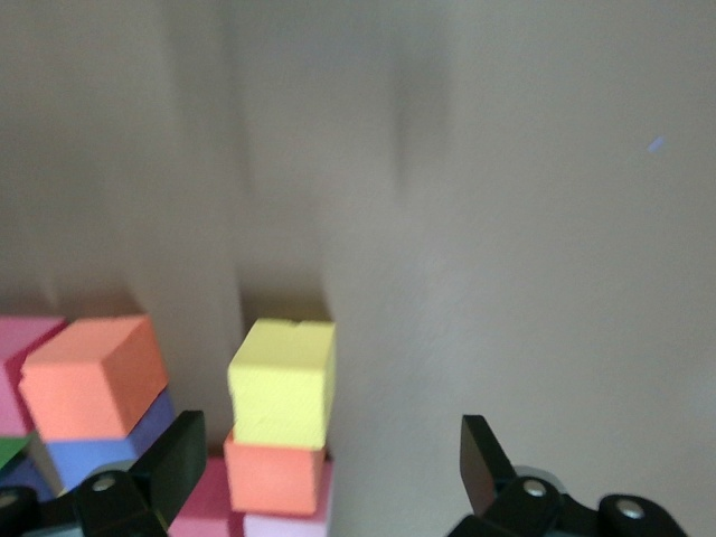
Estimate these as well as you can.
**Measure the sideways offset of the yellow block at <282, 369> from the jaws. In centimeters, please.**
left by 3.7cm

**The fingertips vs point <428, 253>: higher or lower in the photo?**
lower

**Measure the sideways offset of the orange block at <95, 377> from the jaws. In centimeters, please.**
left by 15.8cm

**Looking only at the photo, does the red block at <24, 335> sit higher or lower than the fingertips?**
higher

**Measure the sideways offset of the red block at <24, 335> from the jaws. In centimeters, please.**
left by 23.1cm

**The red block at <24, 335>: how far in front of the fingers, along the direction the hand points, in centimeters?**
approx. 14.3cm

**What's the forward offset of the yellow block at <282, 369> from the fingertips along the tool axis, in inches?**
approx. 3.7in

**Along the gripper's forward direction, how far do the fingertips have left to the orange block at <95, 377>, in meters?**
approx. 0.106m

